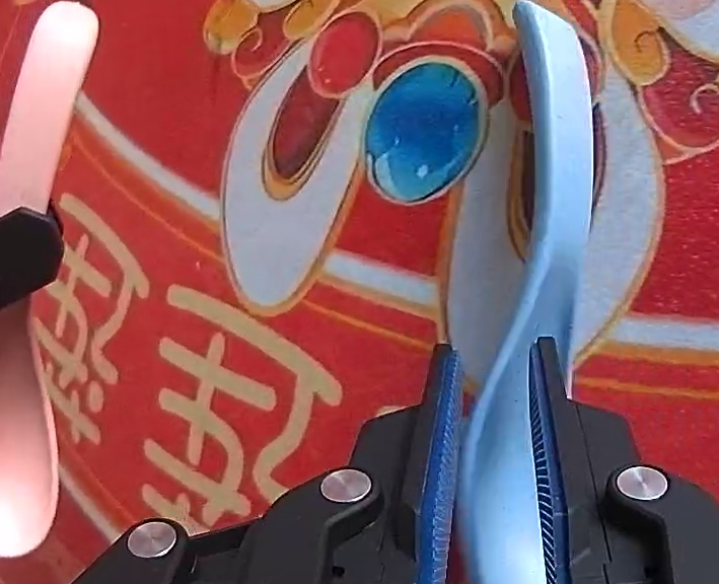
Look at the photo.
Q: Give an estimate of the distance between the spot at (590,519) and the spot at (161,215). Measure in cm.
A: 17.5
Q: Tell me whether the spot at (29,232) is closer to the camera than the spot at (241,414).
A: Yes.
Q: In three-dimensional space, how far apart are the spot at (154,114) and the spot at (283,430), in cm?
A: 12.3
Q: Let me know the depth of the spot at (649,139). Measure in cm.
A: 13.1
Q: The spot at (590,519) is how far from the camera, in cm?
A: 7.5
